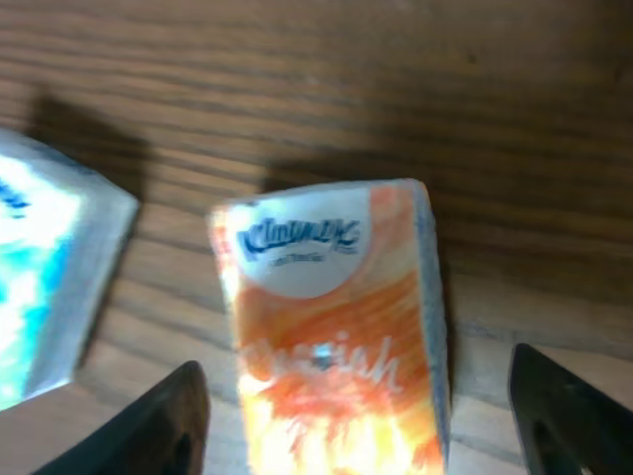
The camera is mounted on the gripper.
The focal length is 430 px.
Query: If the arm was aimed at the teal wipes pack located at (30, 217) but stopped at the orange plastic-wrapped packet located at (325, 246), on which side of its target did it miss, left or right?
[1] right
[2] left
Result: 1
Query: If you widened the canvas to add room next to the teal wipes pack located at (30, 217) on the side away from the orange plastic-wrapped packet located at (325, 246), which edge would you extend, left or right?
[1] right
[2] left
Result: 2
